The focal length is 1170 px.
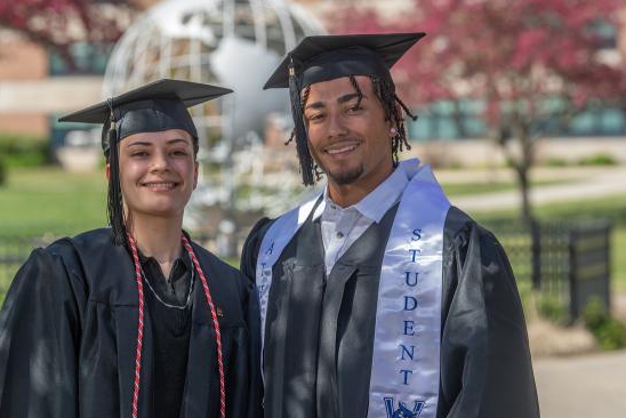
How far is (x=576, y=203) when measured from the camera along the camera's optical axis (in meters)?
24.2

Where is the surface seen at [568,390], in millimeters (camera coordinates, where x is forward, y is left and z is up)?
(8242, -1795, -1273)

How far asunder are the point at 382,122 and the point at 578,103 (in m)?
15.5

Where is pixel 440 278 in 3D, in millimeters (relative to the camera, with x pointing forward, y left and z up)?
(3048, -332, -180)

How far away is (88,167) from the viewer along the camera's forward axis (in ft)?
127

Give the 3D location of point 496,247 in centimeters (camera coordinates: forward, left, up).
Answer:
(306, -48, -10)

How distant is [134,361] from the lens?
3.01 metres

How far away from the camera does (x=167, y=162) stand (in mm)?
3182

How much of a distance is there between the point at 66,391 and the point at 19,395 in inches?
5.2

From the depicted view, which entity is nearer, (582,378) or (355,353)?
(355,353)

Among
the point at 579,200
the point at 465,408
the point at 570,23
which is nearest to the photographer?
the point at 465,408

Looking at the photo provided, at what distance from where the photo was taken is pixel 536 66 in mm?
18921

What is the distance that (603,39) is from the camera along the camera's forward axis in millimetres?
18863

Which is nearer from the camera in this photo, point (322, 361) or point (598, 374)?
point (322, 361)

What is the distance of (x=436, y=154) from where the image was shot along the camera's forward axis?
1418 inches

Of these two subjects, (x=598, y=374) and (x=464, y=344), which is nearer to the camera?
(x=464, y=344)

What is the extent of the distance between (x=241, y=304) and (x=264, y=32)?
9.56 m

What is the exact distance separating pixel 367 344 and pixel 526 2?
50.1 ft

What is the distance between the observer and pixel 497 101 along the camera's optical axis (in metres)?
18.3

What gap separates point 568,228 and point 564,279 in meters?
0.46

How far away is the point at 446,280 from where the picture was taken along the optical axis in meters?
3.04

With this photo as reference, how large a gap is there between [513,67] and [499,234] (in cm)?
748

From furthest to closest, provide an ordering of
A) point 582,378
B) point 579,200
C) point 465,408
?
point 579,200, point 582,378, point 465,408
